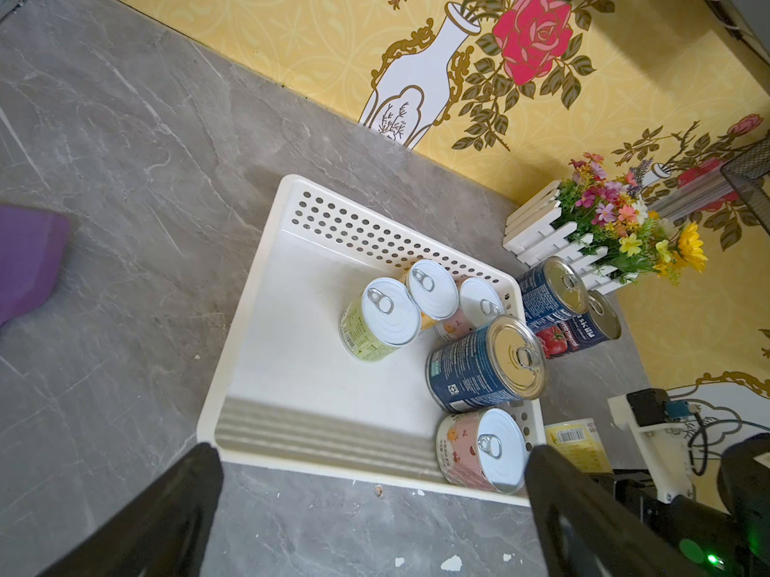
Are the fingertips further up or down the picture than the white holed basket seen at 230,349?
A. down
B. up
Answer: A.
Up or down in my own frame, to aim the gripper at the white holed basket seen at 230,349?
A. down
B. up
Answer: A.
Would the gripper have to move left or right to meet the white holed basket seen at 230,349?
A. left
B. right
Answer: A.
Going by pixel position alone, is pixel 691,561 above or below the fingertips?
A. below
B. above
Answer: A.
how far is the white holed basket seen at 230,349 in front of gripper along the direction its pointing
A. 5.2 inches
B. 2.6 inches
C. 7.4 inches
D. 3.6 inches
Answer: A.
